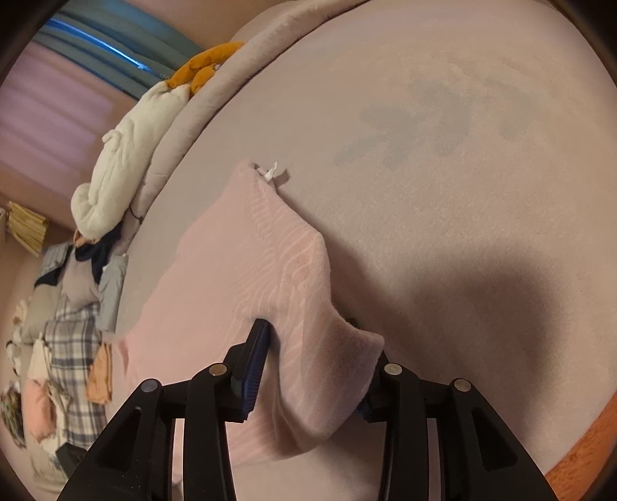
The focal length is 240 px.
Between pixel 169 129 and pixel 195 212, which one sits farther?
pixel 169 129

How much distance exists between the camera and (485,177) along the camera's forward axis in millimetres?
94

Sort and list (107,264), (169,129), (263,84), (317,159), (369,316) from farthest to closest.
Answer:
(107,264), (169,129), (263,84), (317,159), (369,316)

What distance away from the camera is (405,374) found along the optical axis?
0.233ft

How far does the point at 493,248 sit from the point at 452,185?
0.041m

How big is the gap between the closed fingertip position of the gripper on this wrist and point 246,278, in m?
0.064

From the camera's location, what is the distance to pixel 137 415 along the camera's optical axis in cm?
4.9

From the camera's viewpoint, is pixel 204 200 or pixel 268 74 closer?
pixel 204 200

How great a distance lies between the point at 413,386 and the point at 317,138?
0.639 ft

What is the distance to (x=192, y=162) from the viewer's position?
16.23 inches

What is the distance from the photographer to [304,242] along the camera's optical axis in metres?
0.134

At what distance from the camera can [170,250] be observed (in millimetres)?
311

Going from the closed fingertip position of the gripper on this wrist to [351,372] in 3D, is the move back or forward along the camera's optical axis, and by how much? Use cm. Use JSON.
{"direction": "back", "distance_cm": 5.2}

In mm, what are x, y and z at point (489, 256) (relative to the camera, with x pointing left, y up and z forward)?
(-83, 4, 85)

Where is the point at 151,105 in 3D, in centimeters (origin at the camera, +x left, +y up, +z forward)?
(44.1, 45.1, 44.5)

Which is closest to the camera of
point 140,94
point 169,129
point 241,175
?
point 241,175

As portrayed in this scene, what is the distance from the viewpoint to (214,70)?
1.590ft

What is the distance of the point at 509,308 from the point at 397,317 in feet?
0.178

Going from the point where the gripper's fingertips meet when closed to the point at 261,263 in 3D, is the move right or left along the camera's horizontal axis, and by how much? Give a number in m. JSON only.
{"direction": "left", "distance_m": 0.033}

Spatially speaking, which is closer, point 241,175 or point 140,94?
point 241,175

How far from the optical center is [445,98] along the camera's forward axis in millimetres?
118

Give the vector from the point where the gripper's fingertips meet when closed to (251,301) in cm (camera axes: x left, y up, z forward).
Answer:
(3.9, 1.2, 2.5)

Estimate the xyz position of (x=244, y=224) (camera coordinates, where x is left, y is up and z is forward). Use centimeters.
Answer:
(5.3, 3.4, 18.9)

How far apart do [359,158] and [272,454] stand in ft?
0.643

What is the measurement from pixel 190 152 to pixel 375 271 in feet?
1.759

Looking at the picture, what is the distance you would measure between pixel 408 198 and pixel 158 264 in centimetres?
36.8

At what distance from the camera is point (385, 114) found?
14.7cm
